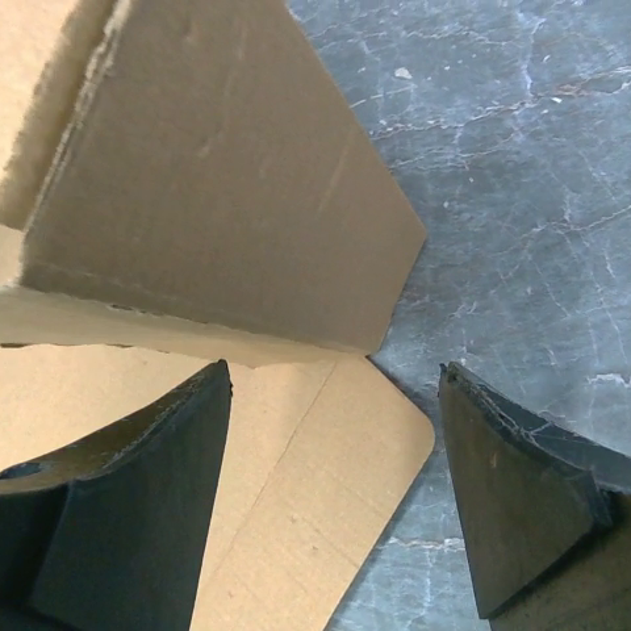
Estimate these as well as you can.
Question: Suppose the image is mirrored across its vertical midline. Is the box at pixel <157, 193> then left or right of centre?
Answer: right

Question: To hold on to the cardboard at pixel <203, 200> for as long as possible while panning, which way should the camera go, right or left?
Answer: left

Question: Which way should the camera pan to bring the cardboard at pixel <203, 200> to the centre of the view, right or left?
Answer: left

